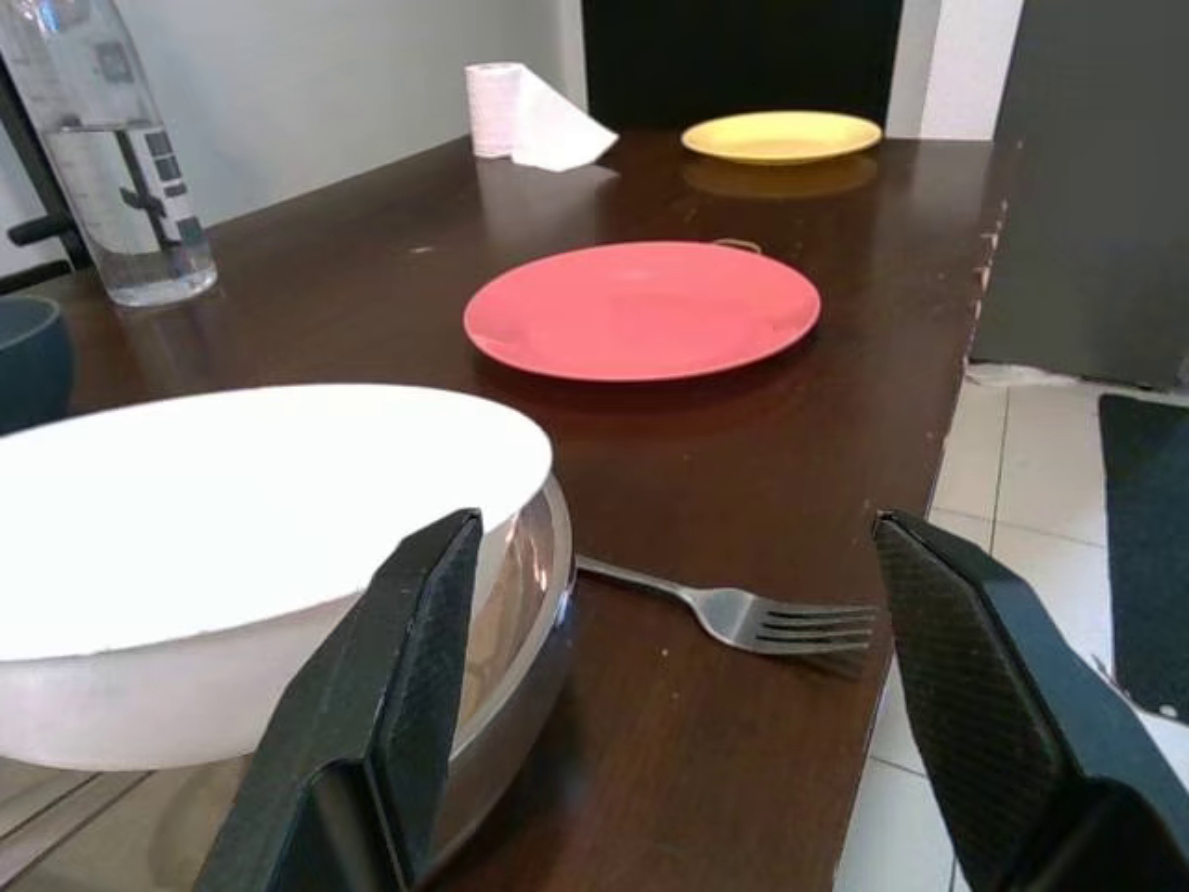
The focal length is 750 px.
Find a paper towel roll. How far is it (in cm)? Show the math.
Pixel: (530, 114)
Edge pixels: (468, 105), (614, 132)
Size in the image = sqrt((614 - 468)^2 + (132 - 105)^2) = 148 px
Real size ≈ 16.9 cm
Distance from the camera = focal length * real size / size in the image = 750 * 16.9 / 148 = 85.6 cm
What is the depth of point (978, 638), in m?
0.079
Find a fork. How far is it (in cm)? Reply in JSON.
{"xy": [744, 608], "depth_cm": 24.2}
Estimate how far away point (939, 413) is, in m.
0.340
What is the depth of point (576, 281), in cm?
49.5
